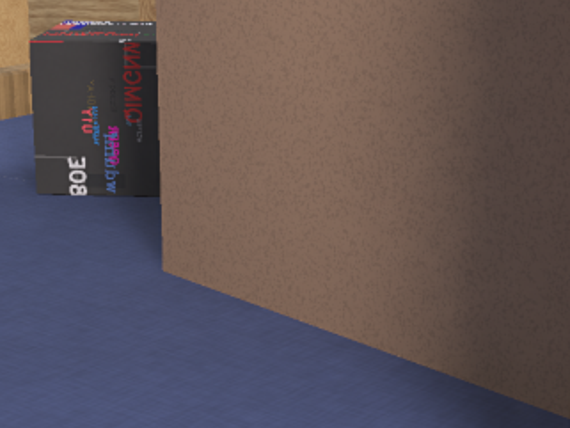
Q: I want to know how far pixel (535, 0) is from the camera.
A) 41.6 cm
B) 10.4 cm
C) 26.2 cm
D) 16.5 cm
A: A
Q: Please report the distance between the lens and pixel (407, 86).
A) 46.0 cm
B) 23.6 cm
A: A
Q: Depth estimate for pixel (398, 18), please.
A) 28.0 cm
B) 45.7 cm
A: B
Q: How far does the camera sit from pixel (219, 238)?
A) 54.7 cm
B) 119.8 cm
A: A
